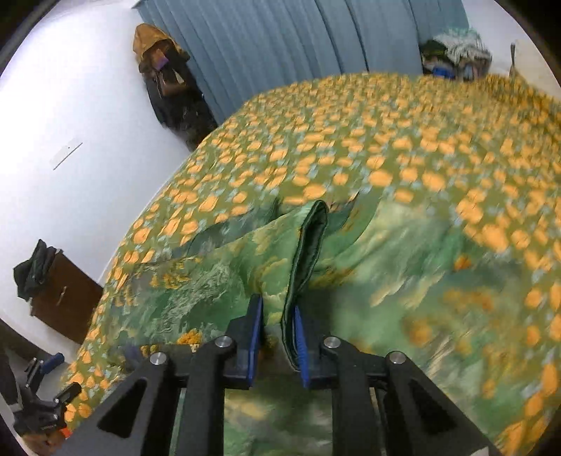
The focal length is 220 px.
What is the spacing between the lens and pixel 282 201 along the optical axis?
0.354 meters

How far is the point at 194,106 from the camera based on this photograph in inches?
60.64

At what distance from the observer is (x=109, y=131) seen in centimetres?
110.1

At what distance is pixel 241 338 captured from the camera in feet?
0.259

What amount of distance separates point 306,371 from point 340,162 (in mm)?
407

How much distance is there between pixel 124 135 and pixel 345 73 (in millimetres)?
1947

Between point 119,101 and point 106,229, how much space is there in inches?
41.51

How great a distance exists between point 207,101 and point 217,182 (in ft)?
6.148

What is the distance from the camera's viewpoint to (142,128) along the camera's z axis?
1.390 metres

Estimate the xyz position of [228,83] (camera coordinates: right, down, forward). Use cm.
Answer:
(-48.0, -153.2, 159.8)

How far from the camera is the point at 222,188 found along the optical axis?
1.502 ft

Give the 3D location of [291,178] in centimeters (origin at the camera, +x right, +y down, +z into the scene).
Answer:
(2.5, -12.6, 40.6)

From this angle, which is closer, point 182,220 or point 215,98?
point 182,220

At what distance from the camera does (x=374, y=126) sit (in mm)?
470

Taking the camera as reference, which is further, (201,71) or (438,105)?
(201,71)

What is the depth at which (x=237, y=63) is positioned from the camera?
142.6 cm

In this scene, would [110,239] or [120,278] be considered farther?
[110,239]
